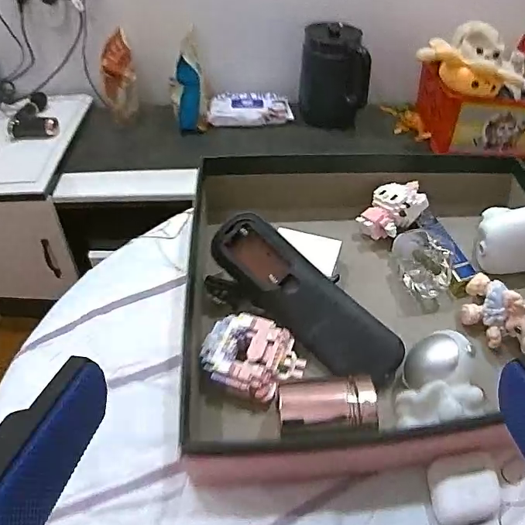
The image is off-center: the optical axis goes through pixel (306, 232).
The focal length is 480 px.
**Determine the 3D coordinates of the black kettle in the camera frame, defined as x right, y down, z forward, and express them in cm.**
[7.6, -36.5, 98.7]

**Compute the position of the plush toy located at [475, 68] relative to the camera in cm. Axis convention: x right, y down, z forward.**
[36.4, -31.8, 90.0]

